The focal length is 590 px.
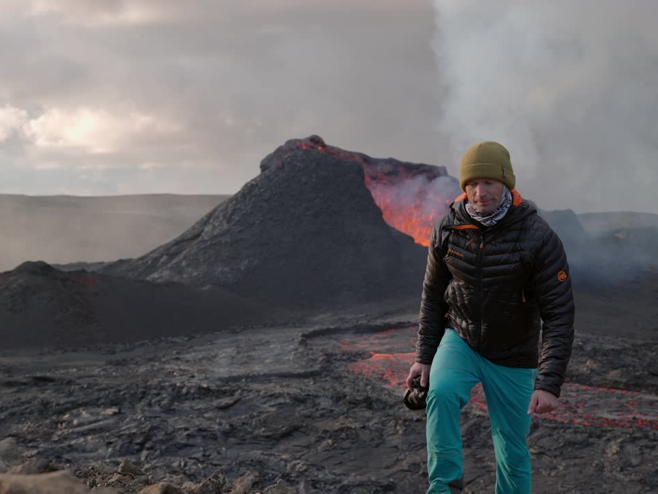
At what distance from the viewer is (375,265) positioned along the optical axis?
23199mm

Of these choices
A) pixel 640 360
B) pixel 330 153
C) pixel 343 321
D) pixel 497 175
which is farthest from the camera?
pixel 330 153

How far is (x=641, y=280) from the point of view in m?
27.0

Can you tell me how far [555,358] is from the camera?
9.33ft

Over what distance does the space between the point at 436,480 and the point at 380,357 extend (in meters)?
9.09

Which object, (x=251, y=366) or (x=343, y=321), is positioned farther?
(x=343, y=321)

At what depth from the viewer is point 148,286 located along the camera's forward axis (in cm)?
1828

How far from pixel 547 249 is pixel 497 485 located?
1.33 metres

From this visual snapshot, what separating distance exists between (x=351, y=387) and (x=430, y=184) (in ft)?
68.8

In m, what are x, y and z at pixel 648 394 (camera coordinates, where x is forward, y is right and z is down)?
(9.01, 5.02, 2.31)

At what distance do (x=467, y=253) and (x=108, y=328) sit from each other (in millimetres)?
14556

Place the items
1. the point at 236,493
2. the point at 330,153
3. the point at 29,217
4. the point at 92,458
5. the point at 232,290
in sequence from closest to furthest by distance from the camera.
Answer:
1. the point at 236,493
2. the point at 92,458
3. the point at 232,290
4. the point at 330,153
5. the point at 29,217

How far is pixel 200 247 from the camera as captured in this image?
24.3m

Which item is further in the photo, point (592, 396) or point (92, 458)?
point (592, 396)

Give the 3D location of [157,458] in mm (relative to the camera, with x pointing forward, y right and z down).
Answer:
(5952, -1697, 2097)

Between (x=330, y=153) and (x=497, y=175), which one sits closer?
(x=497, y=175)

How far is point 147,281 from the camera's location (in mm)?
18547

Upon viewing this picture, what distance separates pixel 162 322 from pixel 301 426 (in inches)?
415

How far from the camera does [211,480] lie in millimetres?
4013

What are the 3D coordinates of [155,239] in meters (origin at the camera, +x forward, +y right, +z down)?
(61.73, -17.74, -0.81)

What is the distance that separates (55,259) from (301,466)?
1981 inches

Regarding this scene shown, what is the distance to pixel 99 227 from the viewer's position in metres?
61.9

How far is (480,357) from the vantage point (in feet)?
10.1
